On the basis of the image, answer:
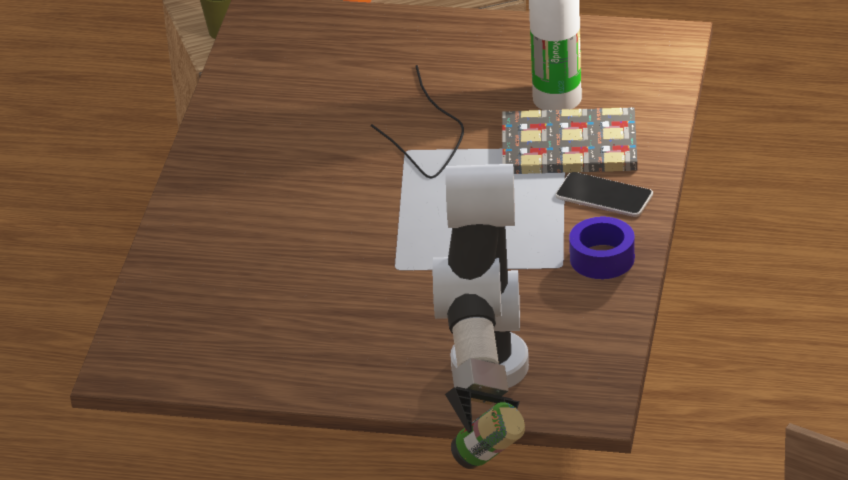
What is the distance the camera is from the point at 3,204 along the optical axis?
6.944m

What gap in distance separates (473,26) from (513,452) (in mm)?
883

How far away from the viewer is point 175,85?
6.730 metres

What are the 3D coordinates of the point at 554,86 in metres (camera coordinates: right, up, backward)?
(0.233, 0.274, -5.629)

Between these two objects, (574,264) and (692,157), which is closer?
(574,264)

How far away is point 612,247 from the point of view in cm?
534.9

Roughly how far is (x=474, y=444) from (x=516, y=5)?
1.937 metres

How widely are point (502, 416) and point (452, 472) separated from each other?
1.421 meters

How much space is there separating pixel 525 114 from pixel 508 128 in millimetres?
51

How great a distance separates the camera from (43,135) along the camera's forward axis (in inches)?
281.09

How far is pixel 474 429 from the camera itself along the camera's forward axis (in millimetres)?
4799

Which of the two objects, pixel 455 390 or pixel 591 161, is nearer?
pixel 455 390

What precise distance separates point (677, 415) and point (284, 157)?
3.692 feet

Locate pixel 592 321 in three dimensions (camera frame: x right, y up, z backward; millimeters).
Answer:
(278, -134, -5198)

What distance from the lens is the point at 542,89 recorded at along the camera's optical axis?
18.515 feet

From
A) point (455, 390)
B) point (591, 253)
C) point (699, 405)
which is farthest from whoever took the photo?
point (699, 405)

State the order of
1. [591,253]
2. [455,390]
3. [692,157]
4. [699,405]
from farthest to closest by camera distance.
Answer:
1. [692,157]
2. [699,405]
3. [591,253]
4. [455,390]

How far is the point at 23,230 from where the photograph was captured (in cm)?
686.6

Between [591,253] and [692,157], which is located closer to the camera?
[591,253]

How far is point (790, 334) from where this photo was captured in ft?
21.171

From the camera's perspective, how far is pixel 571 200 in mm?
5447

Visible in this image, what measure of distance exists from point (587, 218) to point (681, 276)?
4.058 ft

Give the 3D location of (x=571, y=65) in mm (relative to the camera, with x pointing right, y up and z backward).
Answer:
(262, 310, -5612)
